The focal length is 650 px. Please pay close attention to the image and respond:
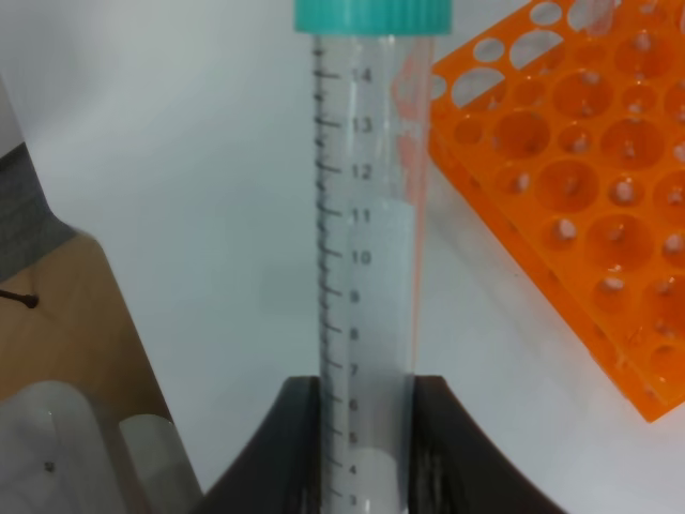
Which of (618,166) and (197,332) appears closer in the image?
(618,166)

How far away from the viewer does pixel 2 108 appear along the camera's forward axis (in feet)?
4.802

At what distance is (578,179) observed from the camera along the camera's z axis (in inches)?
13.01

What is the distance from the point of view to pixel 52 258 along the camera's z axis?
1311mm

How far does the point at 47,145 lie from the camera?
485 millimetres

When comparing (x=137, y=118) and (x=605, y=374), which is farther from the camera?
(x=137, y=118)

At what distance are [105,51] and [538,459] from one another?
42.3 cm

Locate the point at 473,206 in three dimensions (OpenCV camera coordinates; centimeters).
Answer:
(7.5, -3.0, 37.9)

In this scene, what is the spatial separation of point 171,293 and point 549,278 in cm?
22.6

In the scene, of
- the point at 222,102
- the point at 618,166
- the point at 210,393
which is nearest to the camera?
the point at 618,166

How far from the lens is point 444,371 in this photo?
1.145 feet

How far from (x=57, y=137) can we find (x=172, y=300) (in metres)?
0.174

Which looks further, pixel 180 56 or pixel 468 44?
pixel 180 56

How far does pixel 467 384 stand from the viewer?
1.124ft

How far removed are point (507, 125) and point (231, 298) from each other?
0.190m

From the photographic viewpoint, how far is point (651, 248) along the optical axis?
298 mm

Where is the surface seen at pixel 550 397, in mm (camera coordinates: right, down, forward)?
(103, 70, 330)

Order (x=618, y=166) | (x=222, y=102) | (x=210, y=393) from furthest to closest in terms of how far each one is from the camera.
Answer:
(x=222, y=102) → (x=210, y=393) → (x=618, y=166)

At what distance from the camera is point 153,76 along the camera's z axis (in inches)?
19.07

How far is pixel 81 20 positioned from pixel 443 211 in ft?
1.130

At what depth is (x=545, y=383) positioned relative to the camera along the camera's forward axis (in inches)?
13.13

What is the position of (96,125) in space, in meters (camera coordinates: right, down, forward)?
(-0.181, -0.096, 0.480)

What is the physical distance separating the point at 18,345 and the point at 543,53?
1.148 m
